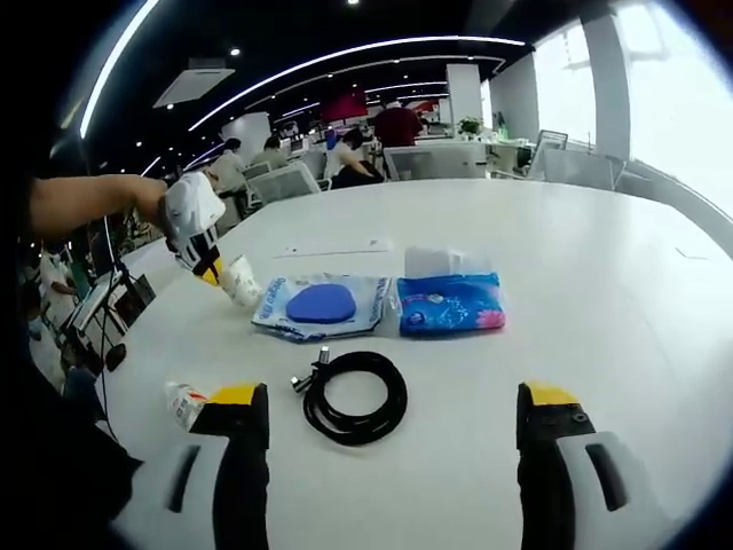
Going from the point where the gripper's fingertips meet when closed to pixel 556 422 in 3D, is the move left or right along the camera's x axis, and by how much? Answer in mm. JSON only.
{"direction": "right", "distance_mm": 51}

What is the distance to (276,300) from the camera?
373 mm

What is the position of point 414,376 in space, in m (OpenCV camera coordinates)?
(0.030, 0.108, 0.256)

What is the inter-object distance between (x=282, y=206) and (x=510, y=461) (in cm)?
116.1

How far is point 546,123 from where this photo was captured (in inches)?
106.38

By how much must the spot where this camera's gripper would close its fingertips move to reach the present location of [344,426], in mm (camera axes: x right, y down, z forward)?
(-54, 92, 82)

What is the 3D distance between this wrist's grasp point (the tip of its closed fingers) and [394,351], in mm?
166

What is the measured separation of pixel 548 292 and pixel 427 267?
0.207 meters

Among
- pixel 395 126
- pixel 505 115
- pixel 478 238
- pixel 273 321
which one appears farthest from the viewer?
pixel 505 115

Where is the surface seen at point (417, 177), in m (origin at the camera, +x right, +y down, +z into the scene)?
(0.154, -0.519, 1.138)

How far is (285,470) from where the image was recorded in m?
0.172

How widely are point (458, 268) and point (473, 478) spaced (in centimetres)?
24.4

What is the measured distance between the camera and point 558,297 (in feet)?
1.020

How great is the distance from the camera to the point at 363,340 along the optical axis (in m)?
0.310

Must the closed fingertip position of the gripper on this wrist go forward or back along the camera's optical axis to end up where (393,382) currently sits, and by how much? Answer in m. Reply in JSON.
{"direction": "forward", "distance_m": 0.117}

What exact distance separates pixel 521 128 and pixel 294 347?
5052mm

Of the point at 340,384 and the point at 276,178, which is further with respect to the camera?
the point at 276,178

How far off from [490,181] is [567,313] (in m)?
0.770

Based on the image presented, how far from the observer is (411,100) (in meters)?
4.423

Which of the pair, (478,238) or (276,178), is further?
(276,178)

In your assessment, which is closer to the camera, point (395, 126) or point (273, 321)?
point (273, 321)

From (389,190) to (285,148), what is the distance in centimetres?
331.4

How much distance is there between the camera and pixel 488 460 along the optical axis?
0.162m

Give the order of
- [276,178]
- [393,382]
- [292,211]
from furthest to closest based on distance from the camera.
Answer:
[276,178]
[292,211]
[393,382]

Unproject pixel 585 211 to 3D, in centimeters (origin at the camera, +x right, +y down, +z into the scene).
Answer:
(64.9, -22.5, 57.1)

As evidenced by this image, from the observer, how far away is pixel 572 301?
0.974ft

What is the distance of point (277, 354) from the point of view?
30.6 centimetres
